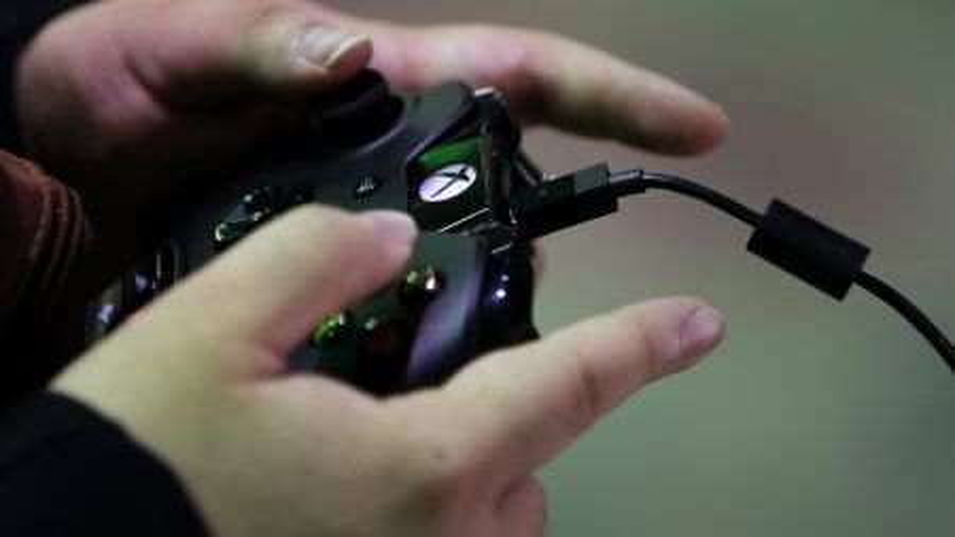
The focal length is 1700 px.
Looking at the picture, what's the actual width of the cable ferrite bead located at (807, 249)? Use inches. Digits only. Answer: 0.5
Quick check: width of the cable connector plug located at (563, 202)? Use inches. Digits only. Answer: 0.4
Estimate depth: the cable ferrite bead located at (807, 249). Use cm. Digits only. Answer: 34.8
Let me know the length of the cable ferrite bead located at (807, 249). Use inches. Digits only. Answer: 0.9
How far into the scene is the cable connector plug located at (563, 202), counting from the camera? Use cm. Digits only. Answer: 35.8
